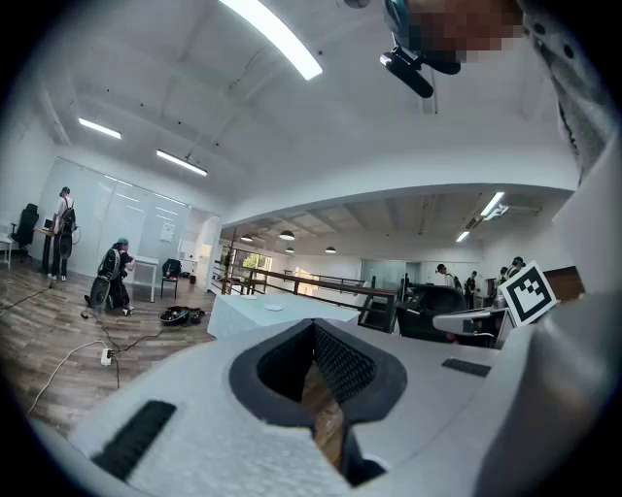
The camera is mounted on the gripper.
### Estimate the distance from the camera to pixel (x=190, y=190). (in meters) Leave out the unit.
3.23

### Quick one: depth of pixel (x=444, y=200), in meters? Leave out the unit.
3.17

### does pixel (x=445, y=203) exceed 2 m in distance from the camera
Return a boolean.
true

